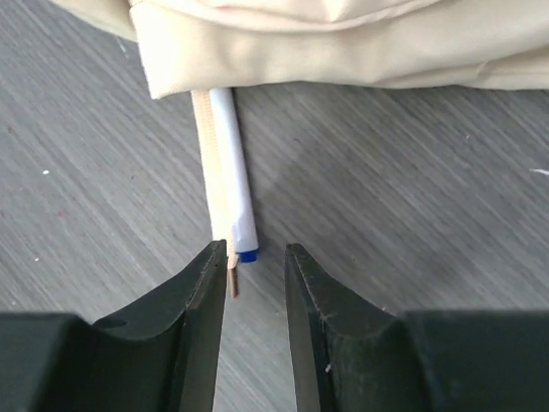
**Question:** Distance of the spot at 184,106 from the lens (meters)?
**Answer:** 0.168 m.

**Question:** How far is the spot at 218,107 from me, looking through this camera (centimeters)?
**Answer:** 15.8 cm.

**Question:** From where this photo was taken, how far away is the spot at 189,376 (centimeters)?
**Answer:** 7.1 cm.

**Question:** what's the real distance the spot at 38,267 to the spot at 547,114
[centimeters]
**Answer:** 23.1 cm.

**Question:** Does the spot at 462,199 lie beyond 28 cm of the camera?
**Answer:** No.

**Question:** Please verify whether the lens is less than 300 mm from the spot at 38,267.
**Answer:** Yes.

